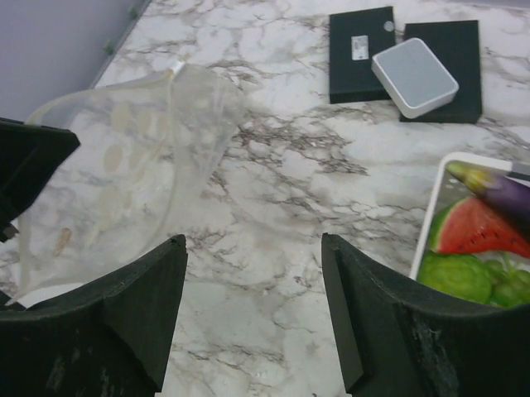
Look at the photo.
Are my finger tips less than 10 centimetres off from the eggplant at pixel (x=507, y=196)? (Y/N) N.
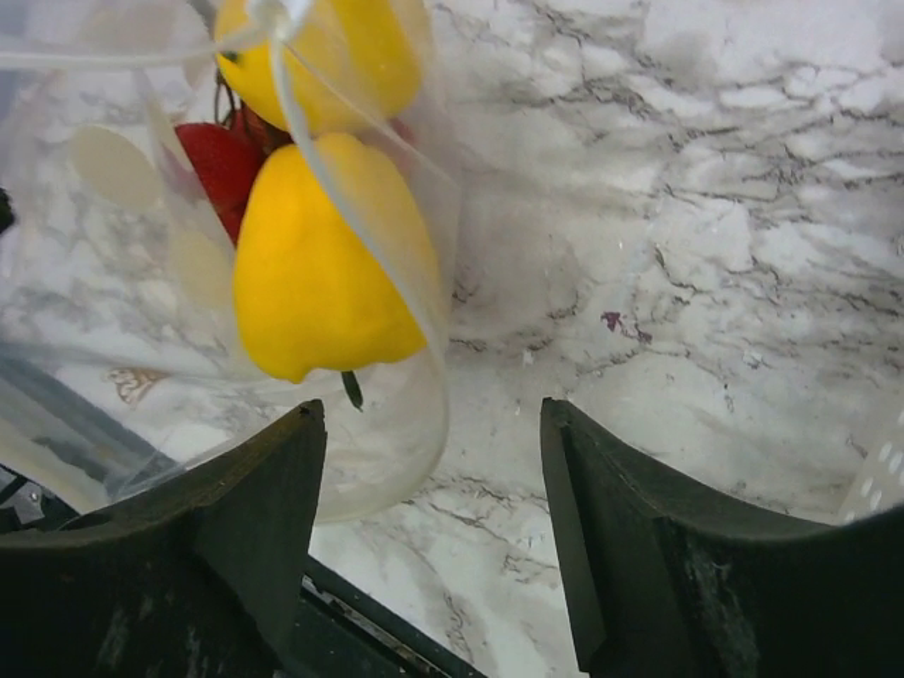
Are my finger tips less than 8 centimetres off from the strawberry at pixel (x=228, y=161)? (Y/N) N.
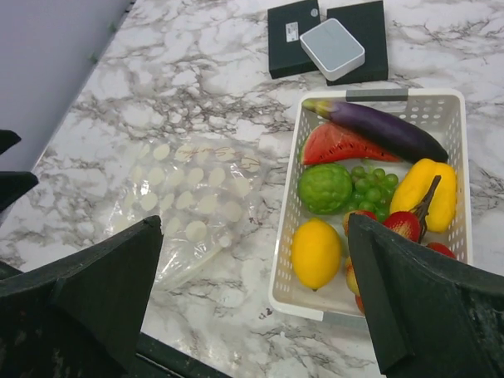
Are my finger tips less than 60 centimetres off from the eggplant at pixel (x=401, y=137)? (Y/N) Y.
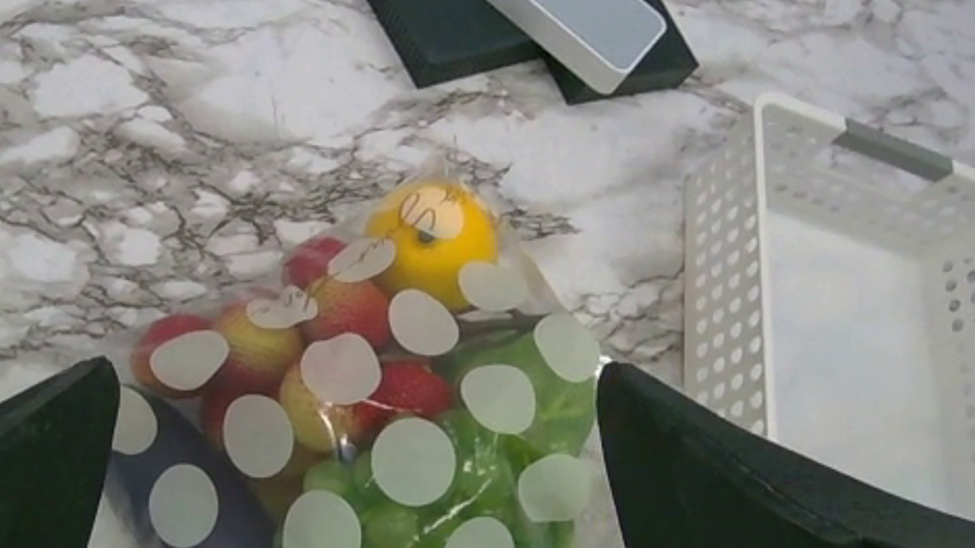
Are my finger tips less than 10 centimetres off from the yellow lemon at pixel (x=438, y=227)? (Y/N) N.
